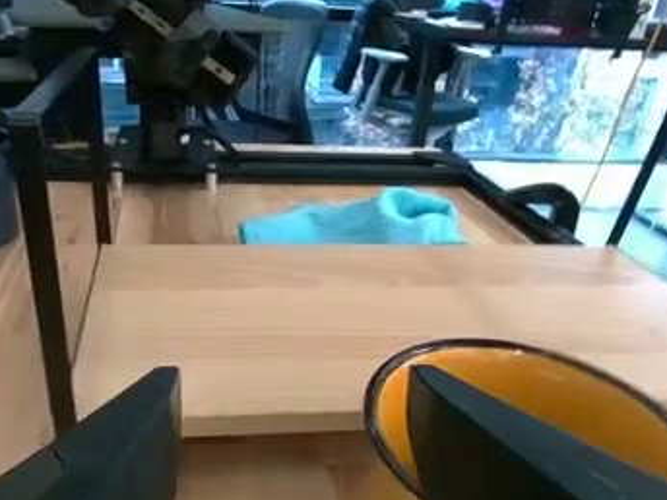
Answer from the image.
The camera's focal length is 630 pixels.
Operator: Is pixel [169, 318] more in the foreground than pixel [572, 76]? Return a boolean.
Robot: true
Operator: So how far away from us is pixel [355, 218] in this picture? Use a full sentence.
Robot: From the viewpoint of this photo, pixel [355, 218] is 22.7 inches away.
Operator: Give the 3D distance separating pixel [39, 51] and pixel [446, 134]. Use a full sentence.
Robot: Taking depth into account, pixel [39, 51] and pixel [446, 134] are 120.5 inches apart.
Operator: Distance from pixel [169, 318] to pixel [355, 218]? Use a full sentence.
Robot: A string stretched from pixel [355, 218] to pixel [169, 318] would measure 10.3 inches.
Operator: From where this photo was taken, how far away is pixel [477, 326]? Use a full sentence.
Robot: The distance from the camera to pixel [477, 326] comes out to 15.2 inches.
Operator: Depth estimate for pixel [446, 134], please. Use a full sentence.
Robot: The depth at pixel [446, 134] is 149.5 inches.
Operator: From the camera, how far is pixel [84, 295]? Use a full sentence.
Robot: Pixel [84, 295] lies at roughly 17.7 inches from the camera.
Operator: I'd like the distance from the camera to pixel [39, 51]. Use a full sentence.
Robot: The distance between the lens and pixel [39, 51] is 37.9 inches.
